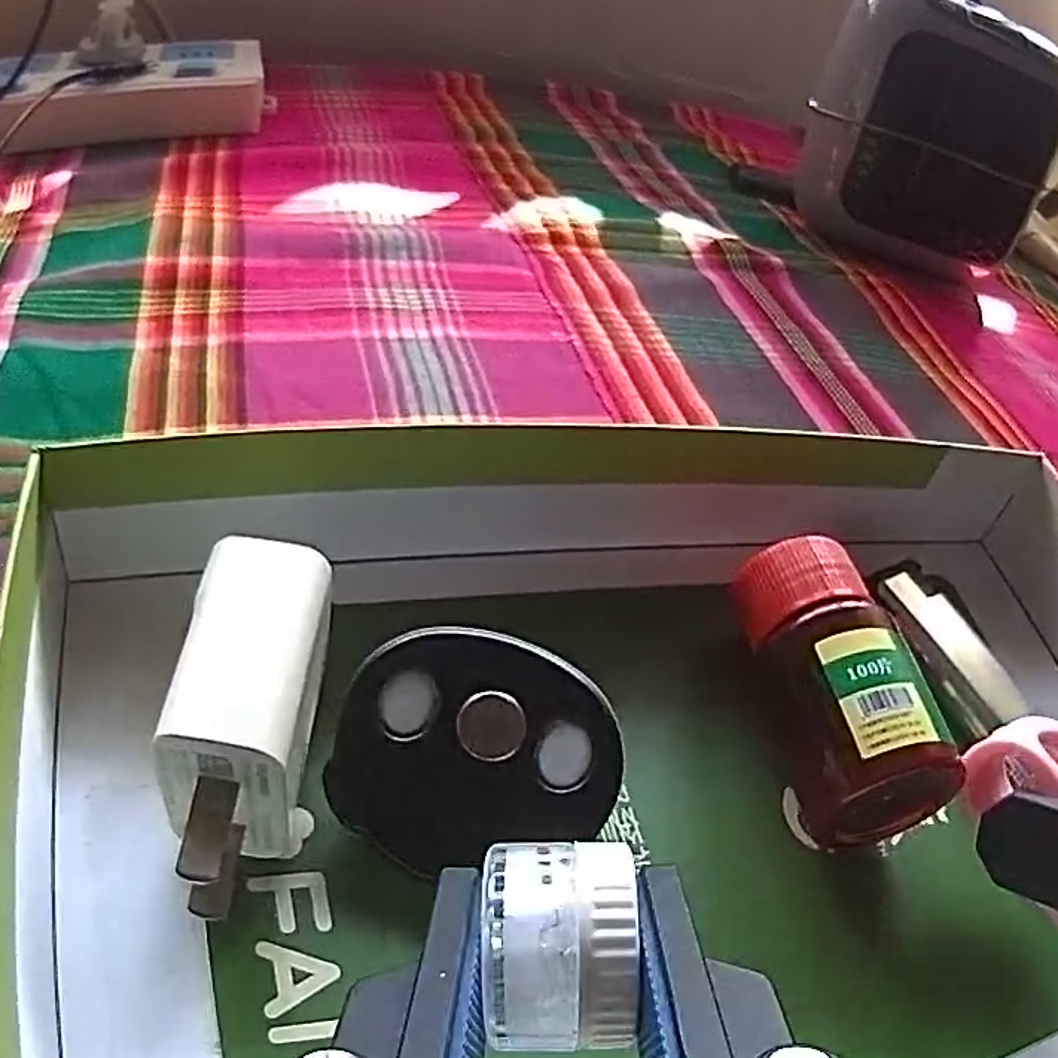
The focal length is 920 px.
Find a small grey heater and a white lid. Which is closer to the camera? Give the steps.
Small grey heater: at (933, 140), depth: about 32.9 cm
White lid: at (615, 950), depth: about 10.3 cm
Comparison: 10.3 < 32.9
Closer to the camera: white lid
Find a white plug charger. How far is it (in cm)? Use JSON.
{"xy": [244, 691], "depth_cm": 12.3}
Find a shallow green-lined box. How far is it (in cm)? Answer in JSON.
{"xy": [509, 482], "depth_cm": 18.1}
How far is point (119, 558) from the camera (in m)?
0.17
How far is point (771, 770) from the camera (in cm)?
17.8
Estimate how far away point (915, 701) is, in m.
0.15
